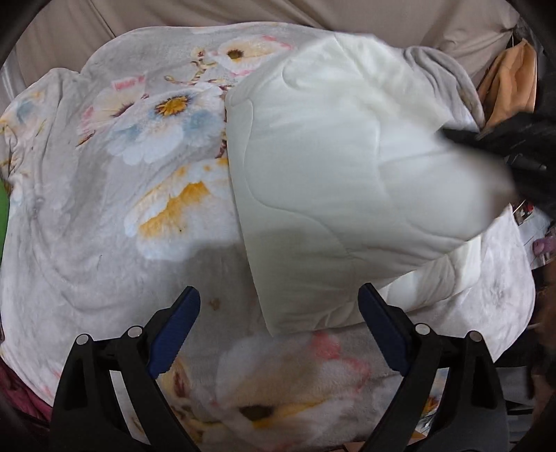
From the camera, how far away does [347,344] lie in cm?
19.5

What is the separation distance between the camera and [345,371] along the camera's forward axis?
18.1 centimetres

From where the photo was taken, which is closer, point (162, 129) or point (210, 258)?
point (210, 258)

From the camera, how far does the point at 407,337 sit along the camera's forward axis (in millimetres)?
63

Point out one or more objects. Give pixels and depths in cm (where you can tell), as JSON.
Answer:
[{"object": "orange cloth", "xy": [507, 90]}, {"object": "cream quilted garment", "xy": [330, 181]}, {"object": "grey floral blanket", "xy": [104, 216], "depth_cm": 21.6}]

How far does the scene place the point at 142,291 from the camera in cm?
19.3

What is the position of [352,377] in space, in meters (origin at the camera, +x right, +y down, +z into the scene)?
(0.080, 0.162, 0.179)

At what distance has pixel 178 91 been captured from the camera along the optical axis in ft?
1.05

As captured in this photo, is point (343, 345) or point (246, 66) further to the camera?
point (246, 66)

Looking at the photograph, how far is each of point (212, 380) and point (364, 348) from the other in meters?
0.16

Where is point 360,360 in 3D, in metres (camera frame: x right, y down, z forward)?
(0.090, 0.144, 0.188)

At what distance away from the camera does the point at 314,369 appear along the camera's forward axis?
0.594 feet

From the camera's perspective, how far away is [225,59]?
344mm

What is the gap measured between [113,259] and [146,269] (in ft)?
0.17

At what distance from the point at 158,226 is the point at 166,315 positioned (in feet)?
0.58

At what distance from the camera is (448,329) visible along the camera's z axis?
20.2 cm

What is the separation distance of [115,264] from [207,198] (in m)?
0.14

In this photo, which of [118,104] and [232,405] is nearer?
[232,405]
